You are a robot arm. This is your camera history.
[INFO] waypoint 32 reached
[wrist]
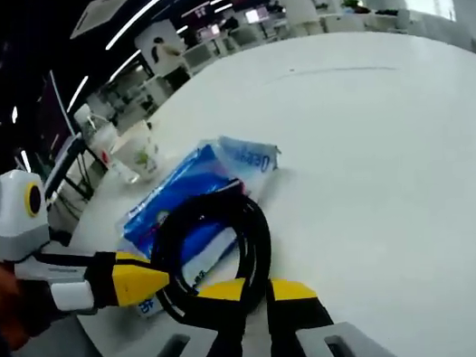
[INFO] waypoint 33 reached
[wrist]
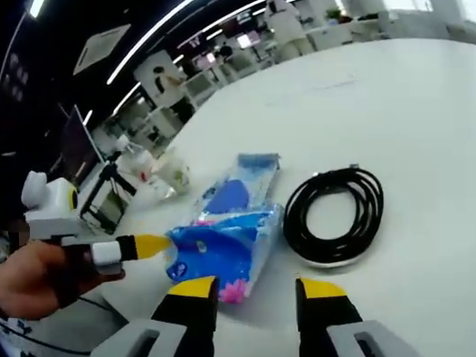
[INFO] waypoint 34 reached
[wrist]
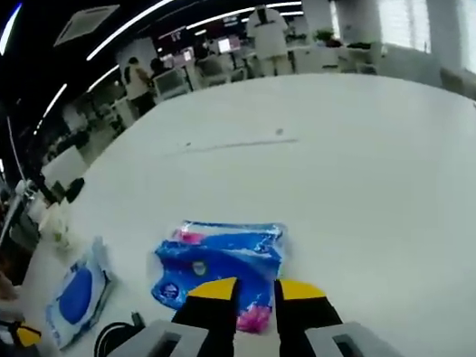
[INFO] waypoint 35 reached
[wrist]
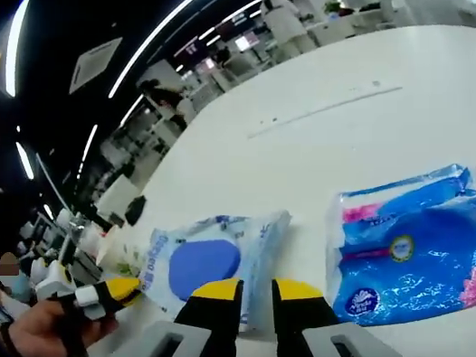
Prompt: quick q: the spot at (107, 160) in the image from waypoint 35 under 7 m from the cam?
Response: Yes

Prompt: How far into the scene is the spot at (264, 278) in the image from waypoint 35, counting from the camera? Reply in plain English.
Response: The spot at (264, 278) in the image from waypoint 35 sits 0.139 m from the camera.

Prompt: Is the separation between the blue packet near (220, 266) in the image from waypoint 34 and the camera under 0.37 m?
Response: Yes

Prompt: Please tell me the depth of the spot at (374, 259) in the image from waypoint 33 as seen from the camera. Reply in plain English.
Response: The spot at (374, 259) in the image from waypoint 33 lies at roughly 0.132 m from the camera.

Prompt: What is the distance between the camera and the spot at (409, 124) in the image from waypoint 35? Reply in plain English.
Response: The spot at (409, 124) in the image from waypoint 35 sits 0.146 m from the camera.

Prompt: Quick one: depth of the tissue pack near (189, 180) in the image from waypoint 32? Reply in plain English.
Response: The camera sees the tissue pack near (189, 180) in the image from waypoint 32 at a depth of 0.194 m.

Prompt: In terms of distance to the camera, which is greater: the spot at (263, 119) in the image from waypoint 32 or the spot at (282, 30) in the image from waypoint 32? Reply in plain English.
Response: Checking the spot at (263, 119) in the image from waypoint 32 against the spot at (282, 30) in the image from waypoint 32, the farther from the camera turns out to be the spot at (282, 30) in the image from waypoint 32.

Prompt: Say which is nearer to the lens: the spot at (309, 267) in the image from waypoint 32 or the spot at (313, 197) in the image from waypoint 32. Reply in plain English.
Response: Depth-wise, of the spot at (309, 267) in the image from waypoint 32 and the spot at (313, 197) in the image from waypoint 32, the nearer is the spot at (309, 267) in the image from waypoint 32.

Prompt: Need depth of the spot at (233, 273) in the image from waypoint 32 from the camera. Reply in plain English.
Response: The spot at (233, 273) in the image from waypoint 32 has a depth from the camera of 0.141 m.

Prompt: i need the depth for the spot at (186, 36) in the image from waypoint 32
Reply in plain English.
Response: The spot at (186, 36) in the image from waypoint 32 appears at a camera distance of 2.398 m.

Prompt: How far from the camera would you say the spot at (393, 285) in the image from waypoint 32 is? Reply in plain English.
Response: The distance from the camera to the spot at (393, 285) in the image from waypoint 32 is 0.081 m.

